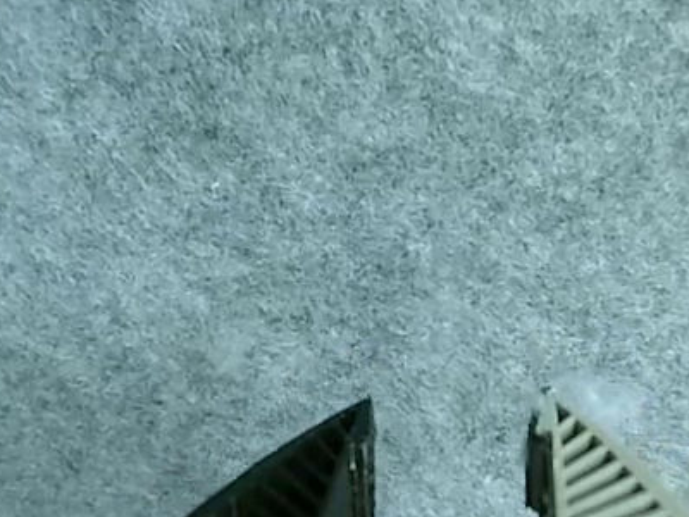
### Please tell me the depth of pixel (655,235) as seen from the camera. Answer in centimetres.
Roughly 15.7 centimetres.

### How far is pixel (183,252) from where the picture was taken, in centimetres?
It's about 16.8 centimetres away.

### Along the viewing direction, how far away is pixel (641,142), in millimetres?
That's 151 millimetres.

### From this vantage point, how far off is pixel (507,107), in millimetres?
Roughly 151 millimetres.

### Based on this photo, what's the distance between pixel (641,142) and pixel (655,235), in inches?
About 0.8 inches.

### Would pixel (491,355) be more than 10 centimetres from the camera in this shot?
yes

